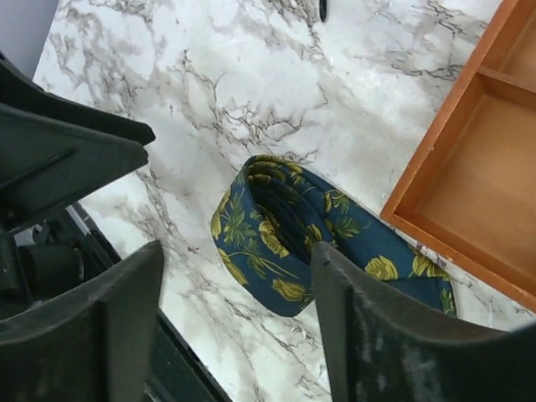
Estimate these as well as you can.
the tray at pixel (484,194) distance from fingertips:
16 cm.
